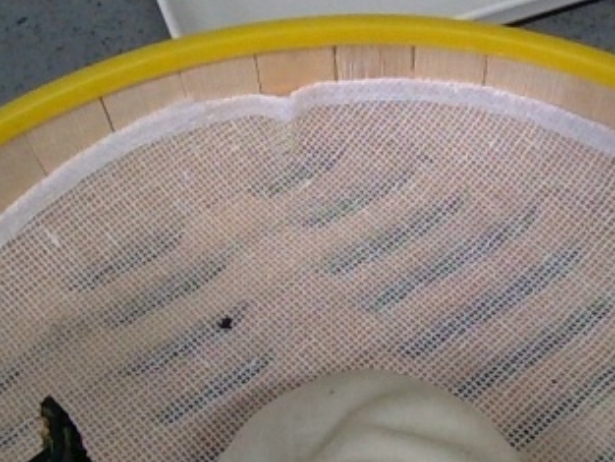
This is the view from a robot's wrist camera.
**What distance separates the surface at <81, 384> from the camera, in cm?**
roughly 16.3cm

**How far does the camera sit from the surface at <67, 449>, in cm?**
roughly 9.1cm

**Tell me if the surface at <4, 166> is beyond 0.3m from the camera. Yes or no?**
no

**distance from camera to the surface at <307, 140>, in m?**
roughly 0.185m

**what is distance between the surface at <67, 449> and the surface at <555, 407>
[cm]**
roughly 9.8cm

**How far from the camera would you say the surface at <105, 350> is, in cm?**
roughly 16.7cm

